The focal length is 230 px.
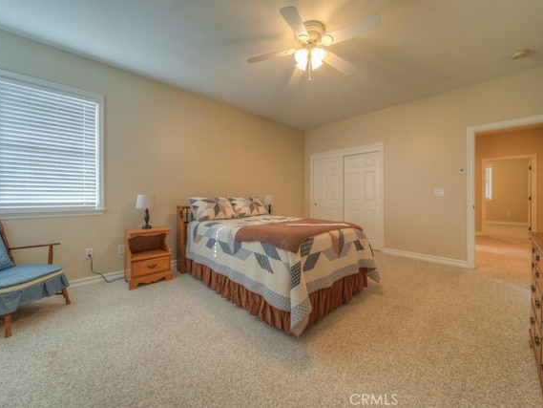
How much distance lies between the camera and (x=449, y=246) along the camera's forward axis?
3.66 meters

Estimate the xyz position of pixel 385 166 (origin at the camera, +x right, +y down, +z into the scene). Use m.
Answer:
(2.08, -0.69, 4.32)

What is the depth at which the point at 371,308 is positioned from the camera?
7.32ft

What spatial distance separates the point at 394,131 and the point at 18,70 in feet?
17.0

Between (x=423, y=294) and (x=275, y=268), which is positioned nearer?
(x=275, y=268)

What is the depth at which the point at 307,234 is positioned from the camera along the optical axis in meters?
1.90

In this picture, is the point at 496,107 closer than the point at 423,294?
No

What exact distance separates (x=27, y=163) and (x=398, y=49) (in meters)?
4.17

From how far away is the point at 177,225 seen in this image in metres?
3.41

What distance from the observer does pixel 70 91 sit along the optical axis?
98.9 inches

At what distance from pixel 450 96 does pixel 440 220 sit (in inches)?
74.8

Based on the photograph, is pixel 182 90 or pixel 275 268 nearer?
pixel 275 268

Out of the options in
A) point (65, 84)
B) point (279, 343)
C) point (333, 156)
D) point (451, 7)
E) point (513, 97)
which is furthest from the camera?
point (333, 156)

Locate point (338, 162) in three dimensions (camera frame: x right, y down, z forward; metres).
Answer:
(1.42, -0.89, 5.00)

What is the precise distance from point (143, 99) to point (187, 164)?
3.41ft

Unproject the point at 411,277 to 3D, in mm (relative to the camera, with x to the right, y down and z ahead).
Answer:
(1797, 949, 3037)

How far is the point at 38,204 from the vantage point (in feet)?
7.72

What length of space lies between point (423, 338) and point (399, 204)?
2.83 meters

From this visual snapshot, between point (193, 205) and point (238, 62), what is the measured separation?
1925mm

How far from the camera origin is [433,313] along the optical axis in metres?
2.13

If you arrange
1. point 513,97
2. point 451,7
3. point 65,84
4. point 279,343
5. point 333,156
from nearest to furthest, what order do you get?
point 279,343 → point 451,7 → point 65,84 → point 513,97 → point 333,156

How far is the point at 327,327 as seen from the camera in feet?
6.29

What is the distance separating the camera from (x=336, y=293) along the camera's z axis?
7.16 feet
